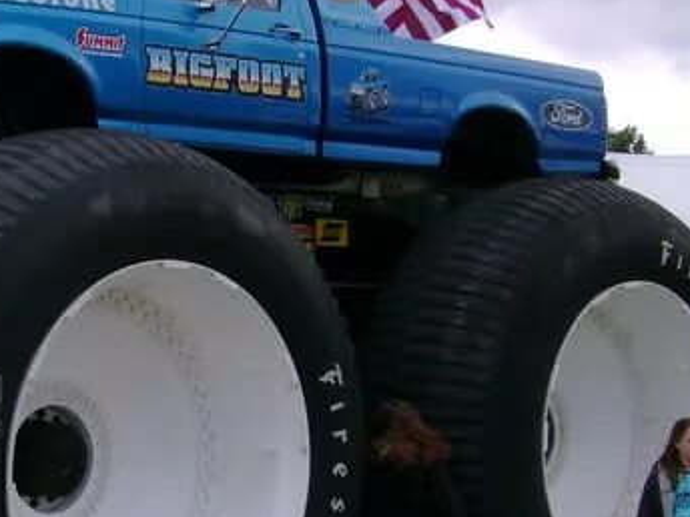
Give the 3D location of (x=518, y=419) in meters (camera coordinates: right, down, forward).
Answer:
(0.80, 0.75, 7.14)

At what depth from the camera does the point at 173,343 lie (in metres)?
6.43

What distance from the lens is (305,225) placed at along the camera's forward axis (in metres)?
8.02

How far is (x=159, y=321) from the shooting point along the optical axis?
639 centimetres

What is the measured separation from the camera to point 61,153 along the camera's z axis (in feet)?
18.6

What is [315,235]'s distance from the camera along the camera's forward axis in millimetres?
8066

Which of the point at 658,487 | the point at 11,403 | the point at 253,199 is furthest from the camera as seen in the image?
the point at 658,487

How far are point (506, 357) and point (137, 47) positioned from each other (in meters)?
2.23

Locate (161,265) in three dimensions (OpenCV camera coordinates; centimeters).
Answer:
(-72, 3, 591)

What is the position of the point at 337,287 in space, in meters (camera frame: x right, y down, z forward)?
(-0.04, 0.16, 8.28)

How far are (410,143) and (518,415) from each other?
1540mm

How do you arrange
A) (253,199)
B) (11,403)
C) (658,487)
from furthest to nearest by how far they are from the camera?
(658,487)
(253,199)
(11,403)

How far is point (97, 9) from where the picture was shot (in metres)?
6.49

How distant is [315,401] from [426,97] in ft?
6.98

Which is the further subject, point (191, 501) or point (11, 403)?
point (191, 501)

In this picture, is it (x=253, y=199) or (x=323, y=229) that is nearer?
(x=253, y=199)

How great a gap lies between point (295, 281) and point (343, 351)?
0.39m

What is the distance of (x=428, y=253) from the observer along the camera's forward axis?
7.46 m

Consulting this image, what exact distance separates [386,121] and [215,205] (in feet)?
5.83

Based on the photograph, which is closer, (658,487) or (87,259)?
(87,259)

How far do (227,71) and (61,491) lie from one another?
82.8 inches

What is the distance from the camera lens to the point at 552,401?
8236 mm

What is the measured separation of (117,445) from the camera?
6.33m
